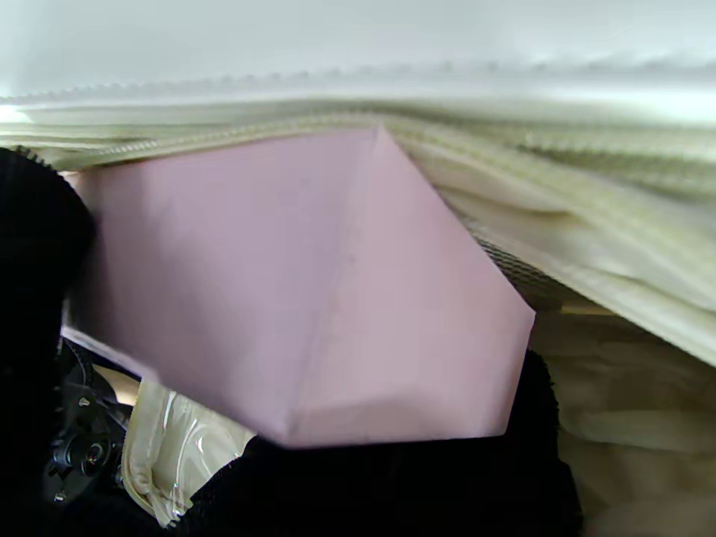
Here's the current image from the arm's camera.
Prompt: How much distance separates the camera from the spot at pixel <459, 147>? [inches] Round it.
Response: 2 in

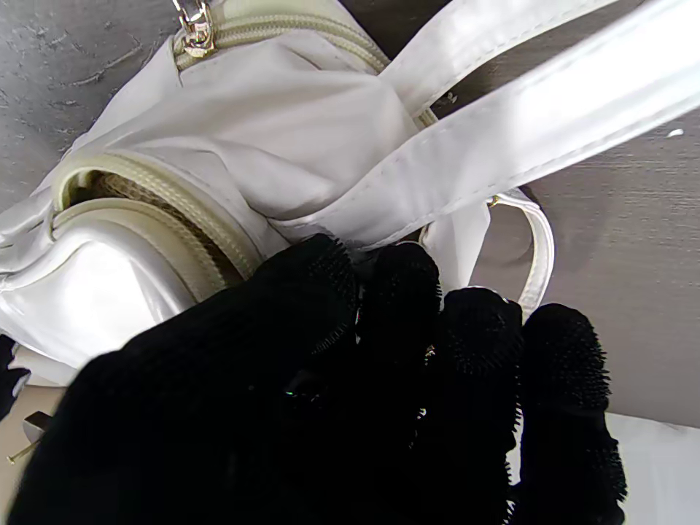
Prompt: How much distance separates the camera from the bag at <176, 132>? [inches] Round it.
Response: 5 in

